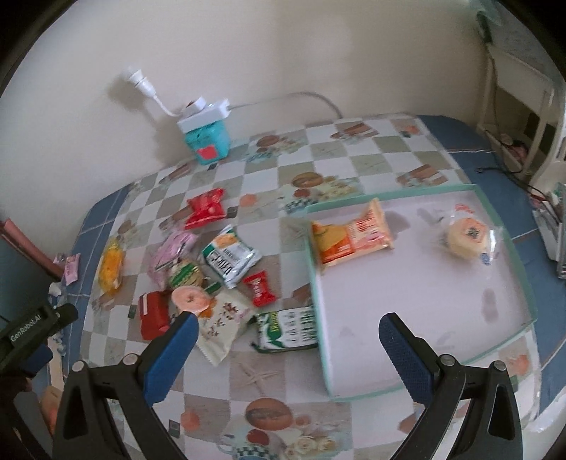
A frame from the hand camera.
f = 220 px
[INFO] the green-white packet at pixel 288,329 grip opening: 59 millimetres
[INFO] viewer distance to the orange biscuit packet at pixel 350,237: 231 millimetres
